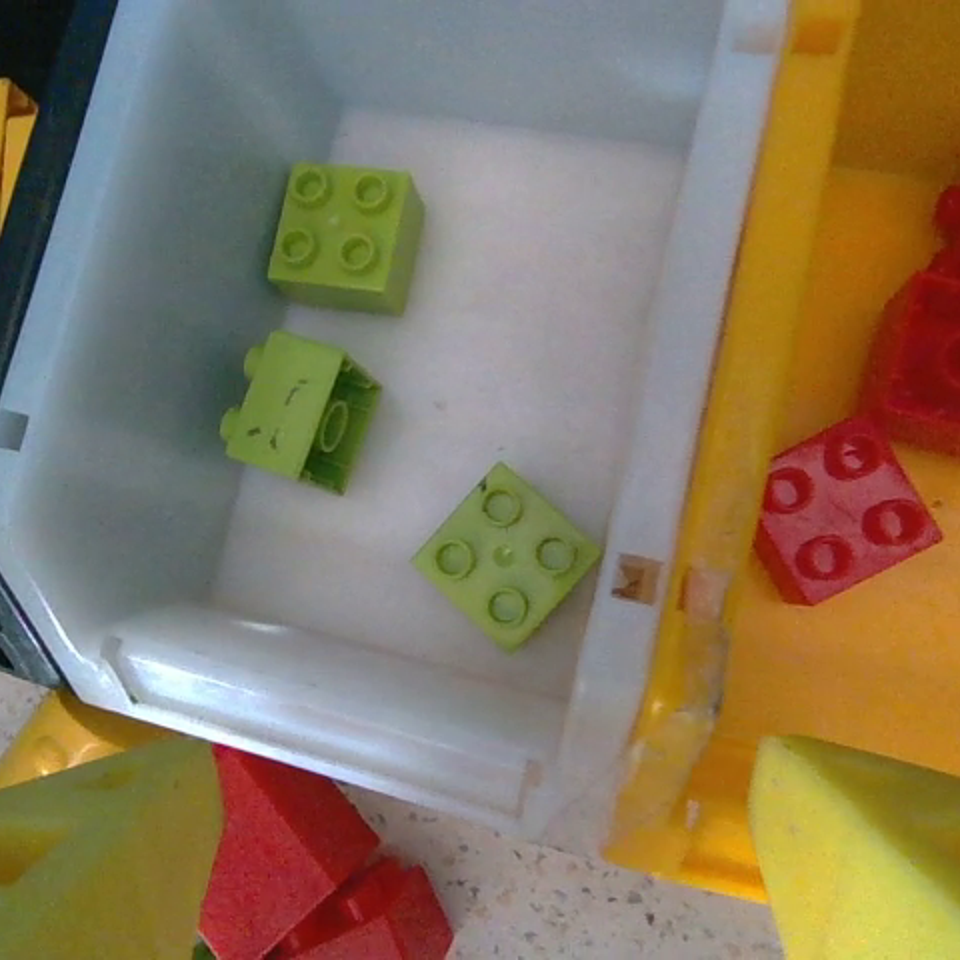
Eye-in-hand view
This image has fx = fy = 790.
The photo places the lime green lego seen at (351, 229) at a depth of 195 mm.
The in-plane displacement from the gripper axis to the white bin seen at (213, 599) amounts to 70 mm to the left and 46 mm down.
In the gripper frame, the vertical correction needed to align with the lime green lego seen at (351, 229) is 44 mm up.
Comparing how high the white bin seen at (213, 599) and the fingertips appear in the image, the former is higher.
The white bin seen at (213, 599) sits 134 mm from the gripper's fingertips.
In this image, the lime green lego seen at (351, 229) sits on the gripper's left.
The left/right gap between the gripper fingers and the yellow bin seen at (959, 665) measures 108 mm to the right.
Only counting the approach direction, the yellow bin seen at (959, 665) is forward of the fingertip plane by 72 mm.
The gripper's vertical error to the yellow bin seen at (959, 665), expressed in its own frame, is 41 mm down.
